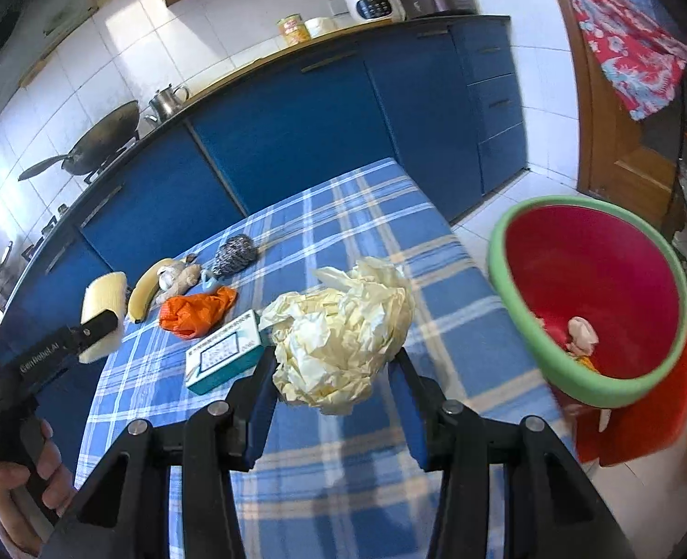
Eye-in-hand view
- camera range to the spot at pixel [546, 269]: 32.1 cm.
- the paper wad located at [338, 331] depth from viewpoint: 9.6 cm.
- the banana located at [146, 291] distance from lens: 40.8 cm.
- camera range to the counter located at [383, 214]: 31.9 cm.
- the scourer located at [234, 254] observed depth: 33.2 cm.
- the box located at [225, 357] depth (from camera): 22.8 cm.
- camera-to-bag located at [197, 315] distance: 26.6 cm.
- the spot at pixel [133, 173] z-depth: 48.3 cm.
